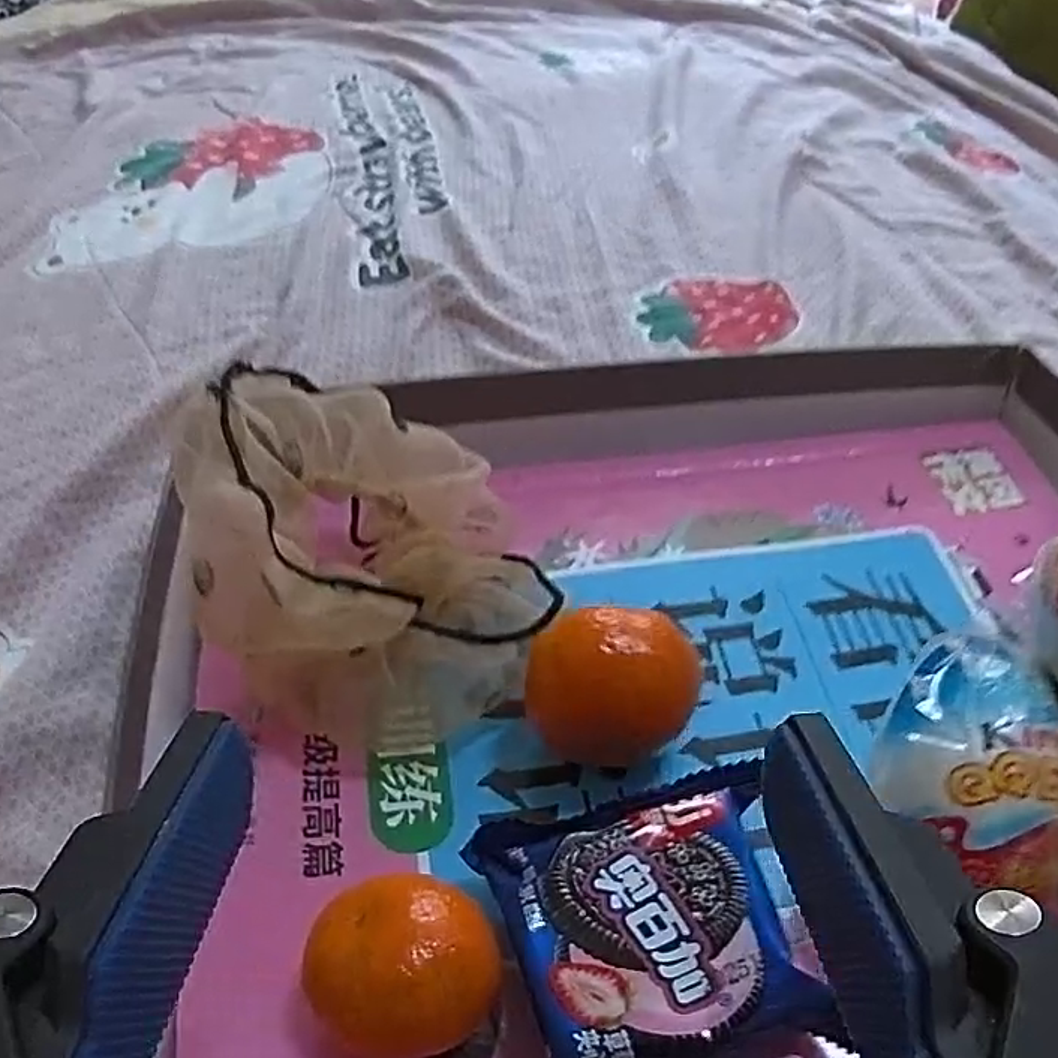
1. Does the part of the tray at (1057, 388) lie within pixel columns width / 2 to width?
yes
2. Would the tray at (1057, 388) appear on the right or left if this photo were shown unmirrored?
right
